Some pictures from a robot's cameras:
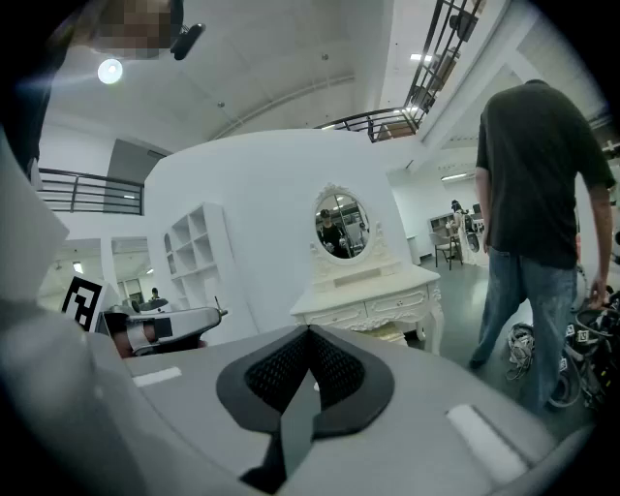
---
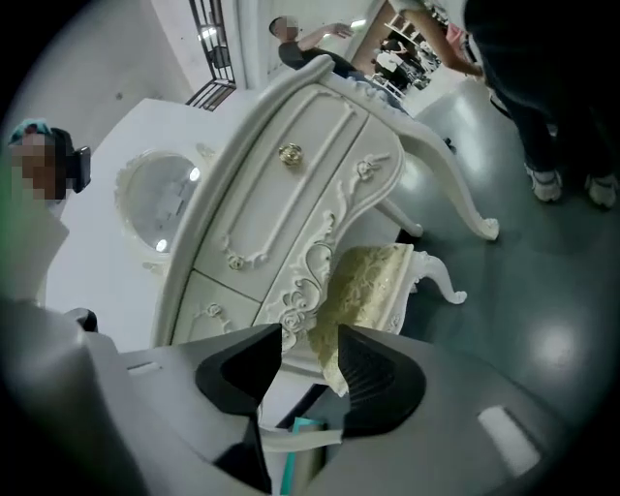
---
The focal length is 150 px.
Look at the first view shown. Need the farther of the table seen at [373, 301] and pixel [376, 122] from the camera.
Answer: Looks like pixel [376, 122].
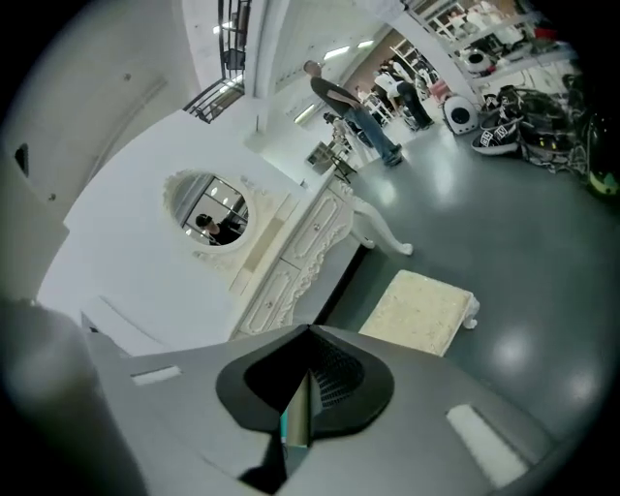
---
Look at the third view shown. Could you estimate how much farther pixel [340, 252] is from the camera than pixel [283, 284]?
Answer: 0.54 meters.
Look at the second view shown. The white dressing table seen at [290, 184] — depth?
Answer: 0.19 meters.
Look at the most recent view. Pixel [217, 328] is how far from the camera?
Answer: 0.89 meters from the camera.
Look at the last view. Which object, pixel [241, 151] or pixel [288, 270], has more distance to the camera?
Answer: Pixel [241, 151] sits farther back.
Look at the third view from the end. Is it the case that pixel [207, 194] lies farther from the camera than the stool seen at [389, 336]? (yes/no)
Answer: yes
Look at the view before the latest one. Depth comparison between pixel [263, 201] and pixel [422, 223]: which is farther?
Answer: Pixel [422, 223], it's more distant.
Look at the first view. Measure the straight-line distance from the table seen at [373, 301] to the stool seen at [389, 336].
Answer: Looks like 0.32 meters.
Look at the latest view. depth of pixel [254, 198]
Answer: Maybe 0.91 meters.
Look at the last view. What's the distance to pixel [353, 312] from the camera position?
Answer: I'd estimate 1.06 meters.
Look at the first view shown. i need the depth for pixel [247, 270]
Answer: 1.39 meters or so.
